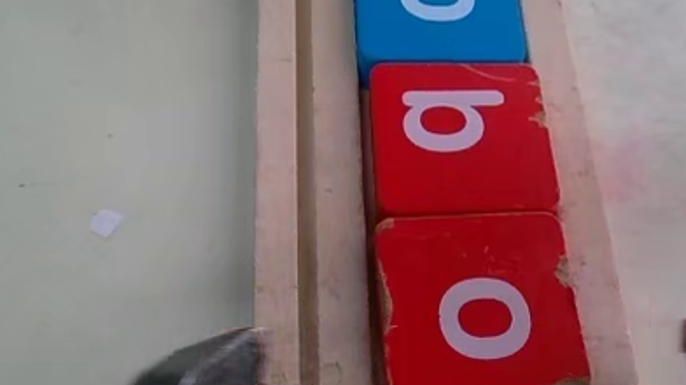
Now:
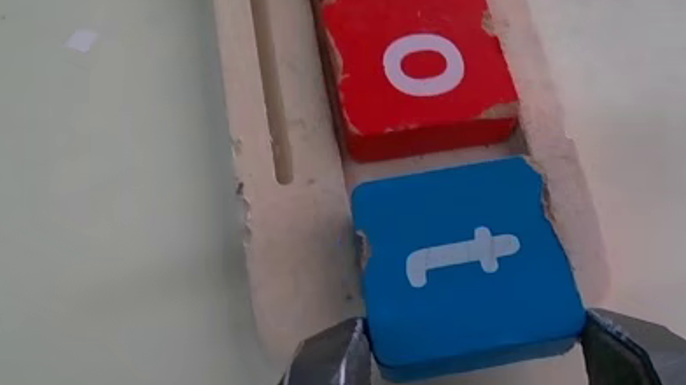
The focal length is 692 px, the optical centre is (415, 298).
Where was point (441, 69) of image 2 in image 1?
[505, 325]
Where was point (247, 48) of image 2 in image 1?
[286, 260]
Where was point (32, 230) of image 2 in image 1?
out of view
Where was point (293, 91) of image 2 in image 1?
[331, 322]
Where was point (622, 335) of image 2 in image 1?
on the gripper
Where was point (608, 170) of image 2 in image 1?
out of view
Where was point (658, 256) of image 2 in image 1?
out of view
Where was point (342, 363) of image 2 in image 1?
on the gripper
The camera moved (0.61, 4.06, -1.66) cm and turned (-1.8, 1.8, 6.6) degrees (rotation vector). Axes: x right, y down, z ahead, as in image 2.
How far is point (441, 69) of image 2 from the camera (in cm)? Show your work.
In image 1: (505, 325)
Lens distortion: small
Without the rotation = (505, 325) rotated by (1.8, -1.8, -6.6) degrees = (484, 294)
Parallax in y = 294 - 69 = 225 px
Pixels from centre = 294 - 298 = -4 px
Depth = (focal length * move down - pixels from centre * move ahead) / parallax = (692 * 4.06 - (-4) * (-1.66)) / 225 = (2809.52 - 6.64) / 225 = 2802.88 / 225 = 12.5 cm
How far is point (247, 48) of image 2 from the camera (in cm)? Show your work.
In image 1: (286, 260)
Lens distortion: small
Without the rotation = (286, 260) rotated by (1.8, -1.8, -6.6) degrees = (258, 254)
Parallax in y = 254 - 48 = 206 px
Pixels from centre = 254 - 298 = -44 px
Depth = (focal length * move down - pixels from centre * move ahead) / parallax = (692 * 4.06 - (-44) * (-1.66)) / 206 = (2809.52 - 73.04) / 206 = 2736.48 / 206 = 13.3 cm
